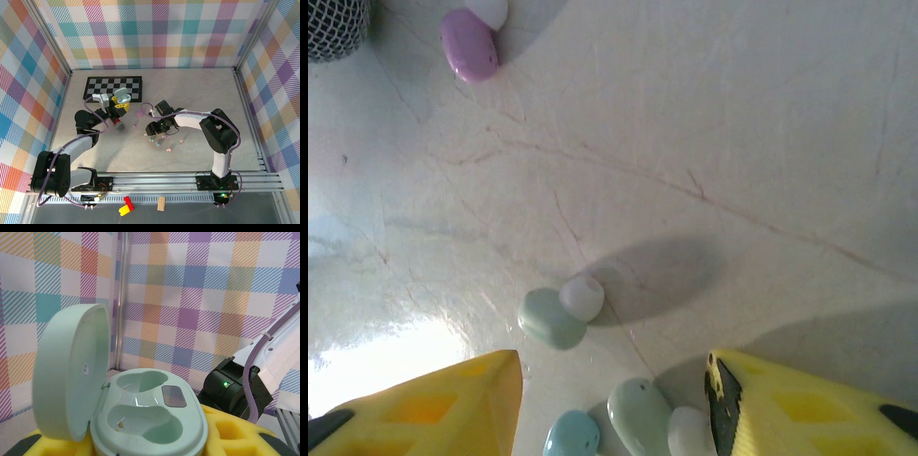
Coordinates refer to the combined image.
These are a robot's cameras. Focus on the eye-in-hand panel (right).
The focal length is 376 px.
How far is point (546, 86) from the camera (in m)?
0.110
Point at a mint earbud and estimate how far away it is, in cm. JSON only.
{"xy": [551, 318], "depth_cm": 10.3}
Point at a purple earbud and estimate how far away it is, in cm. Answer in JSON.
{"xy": [469, 43], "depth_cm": 10.8}
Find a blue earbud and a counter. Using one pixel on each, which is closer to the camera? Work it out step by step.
Blue earbud: pixel (572, 437), depth ≈ 10.8 cm
Counter: pixel (765, 114), depth ≈ 8.1 cm
Comparison: 8.1 < 10.8
Answer: counter
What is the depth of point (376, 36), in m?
0.152
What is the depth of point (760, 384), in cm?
7.1
